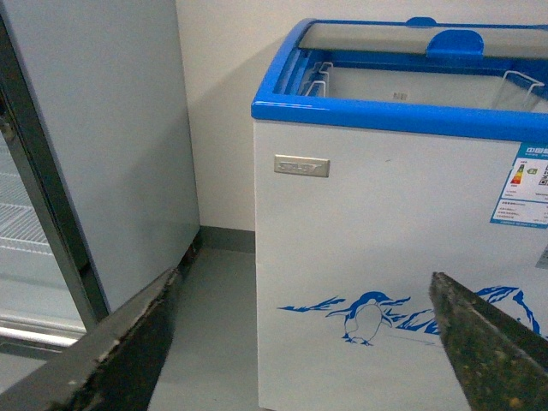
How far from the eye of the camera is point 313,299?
554mm

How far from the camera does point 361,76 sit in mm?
838

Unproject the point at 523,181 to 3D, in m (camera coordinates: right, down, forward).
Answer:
(0.288, -0.033, 0.390)

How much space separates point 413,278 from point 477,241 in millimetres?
100

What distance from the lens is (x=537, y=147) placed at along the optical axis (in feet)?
1.207

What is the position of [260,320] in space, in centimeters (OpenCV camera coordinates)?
(-2.3, 19.6, 60.8)

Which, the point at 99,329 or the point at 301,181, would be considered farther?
the point at 301,181

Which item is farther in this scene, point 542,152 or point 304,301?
point 304,301

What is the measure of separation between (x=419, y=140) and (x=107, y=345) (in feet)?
1.292

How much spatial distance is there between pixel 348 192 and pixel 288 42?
0.965ft

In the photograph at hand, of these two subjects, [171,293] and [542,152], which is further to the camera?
[542,152]

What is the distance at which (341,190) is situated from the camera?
0.443 metres

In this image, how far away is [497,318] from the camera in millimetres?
78

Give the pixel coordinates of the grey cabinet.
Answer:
[104, 154]

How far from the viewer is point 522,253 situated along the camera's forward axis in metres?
0.437

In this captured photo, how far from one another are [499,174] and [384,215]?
13.8cm

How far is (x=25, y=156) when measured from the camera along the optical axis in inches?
20.09

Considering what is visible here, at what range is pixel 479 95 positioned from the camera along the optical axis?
816 mm
